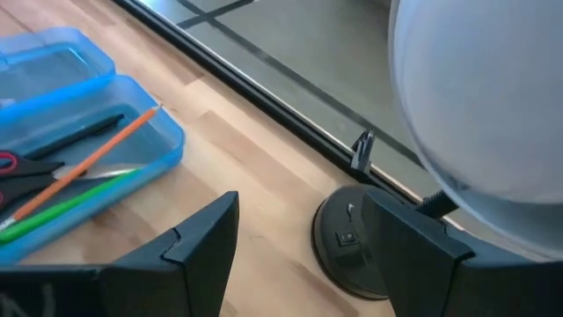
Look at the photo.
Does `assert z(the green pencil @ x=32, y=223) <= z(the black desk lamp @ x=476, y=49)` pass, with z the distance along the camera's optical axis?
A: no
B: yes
A
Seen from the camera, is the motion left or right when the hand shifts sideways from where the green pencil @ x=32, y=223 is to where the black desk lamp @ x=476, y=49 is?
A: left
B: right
B
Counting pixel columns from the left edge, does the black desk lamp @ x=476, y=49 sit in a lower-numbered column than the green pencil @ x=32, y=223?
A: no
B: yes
A
